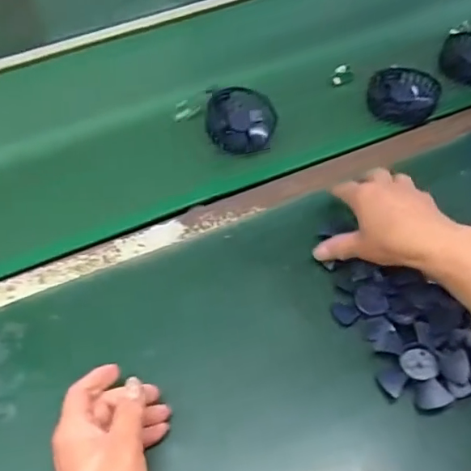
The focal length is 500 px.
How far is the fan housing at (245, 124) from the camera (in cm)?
64.3
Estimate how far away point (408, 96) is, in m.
0.650
